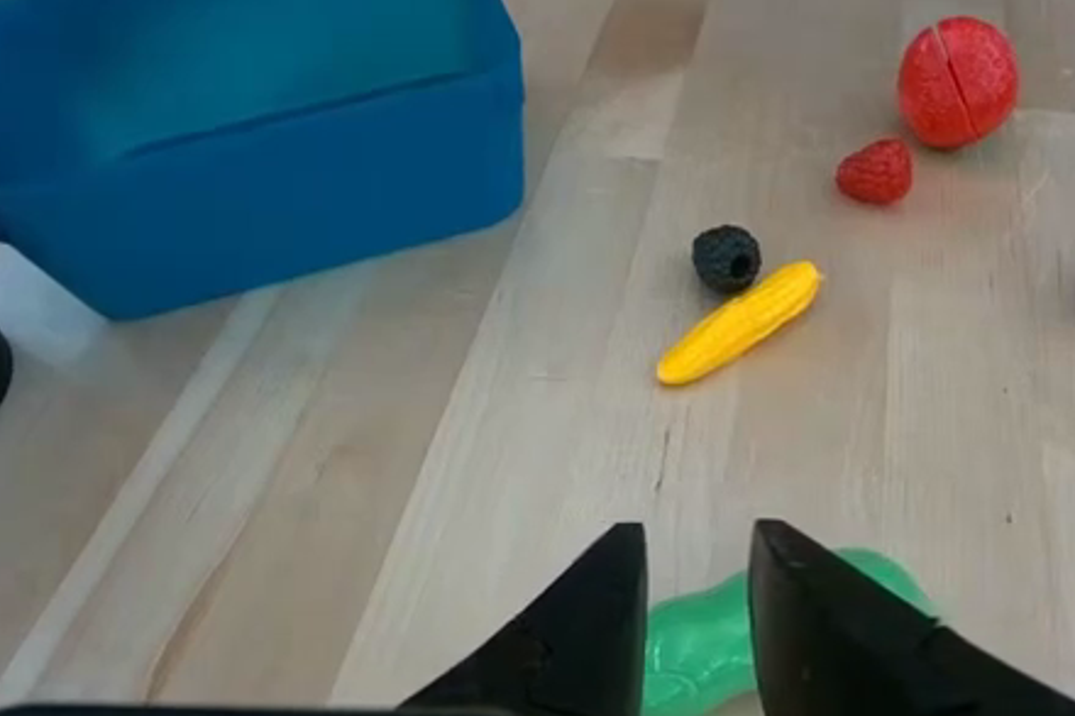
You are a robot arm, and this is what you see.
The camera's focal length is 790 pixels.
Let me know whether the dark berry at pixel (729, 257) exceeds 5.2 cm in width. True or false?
False
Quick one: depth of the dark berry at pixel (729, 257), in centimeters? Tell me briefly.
The dark berry at pixel (729, 257) appears at a camera distance of 26.6 cm.
